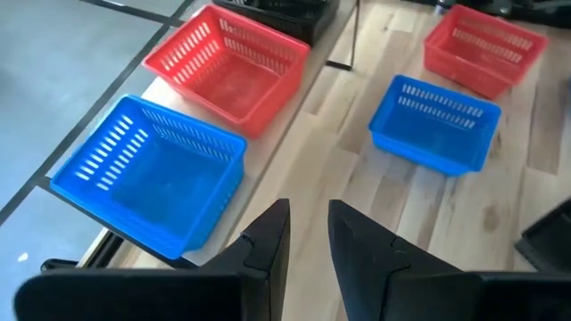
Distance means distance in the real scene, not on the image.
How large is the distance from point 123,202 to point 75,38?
241.7cm

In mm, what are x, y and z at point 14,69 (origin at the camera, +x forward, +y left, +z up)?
(1985, 1892, 652)

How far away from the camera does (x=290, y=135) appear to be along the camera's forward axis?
19.33 inches

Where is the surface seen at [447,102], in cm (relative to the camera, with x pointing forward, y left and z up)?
(43.6, -24.3, 9.2)

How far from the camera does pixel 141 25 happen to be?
6.748 ft

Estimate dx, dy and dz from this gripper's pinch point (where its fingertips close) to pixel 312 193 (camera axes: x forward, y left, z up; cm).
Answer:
(33.1, -2.8, -2.8)

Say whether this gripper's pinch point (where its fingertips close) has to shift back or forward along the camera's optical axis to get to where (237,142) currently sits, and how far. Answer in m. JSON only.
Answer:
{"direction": "forward", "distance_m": 0.149}

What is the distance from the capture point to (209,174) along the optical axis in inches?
12.25

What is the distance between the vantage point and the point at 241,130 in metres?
0.294

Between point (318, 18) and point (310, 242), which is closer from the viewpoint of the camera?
point (318, 18)

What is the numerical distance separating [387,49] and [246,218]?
410 millimetres

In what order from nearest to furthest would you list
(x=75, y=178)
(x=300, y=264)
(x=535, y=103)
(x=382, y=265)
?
(x=382, y=265) → (x=75, y=178) → (x=300, y=264) → (x=535, y=103)

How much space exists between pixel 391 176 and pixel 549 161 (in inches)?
8.98

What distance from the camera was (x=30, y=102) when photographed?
1.822 metres

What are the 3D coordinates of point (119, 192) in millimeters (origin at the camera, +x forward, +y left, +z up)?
(310, 181, -31)

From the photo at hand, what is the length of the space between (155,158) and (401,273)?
1.051 feet

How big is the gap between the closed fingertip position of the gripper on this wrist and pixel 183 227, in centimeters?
21.8

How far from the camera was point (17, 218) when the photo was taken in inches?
57.98

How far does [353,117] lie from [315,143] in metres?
0.082

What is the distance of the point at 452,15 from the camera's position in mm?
498

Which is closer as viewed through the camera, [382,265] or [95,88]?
[382,265]

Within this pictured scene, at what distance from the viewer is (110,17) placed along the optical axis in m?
2.138

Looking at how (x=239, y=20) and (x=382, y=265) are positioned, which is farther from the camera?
(x=239, y=20)

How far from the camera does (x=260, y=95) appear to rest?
344mm

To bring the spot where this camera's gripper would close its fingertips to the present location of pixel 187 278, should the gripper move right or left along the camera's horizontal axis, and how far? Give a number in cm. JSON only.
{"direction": "left", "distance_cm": 2.2}

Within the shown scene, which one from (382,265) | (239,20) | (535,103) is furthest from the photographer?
(535,103)

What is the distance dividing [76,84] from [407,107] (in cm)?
212.8
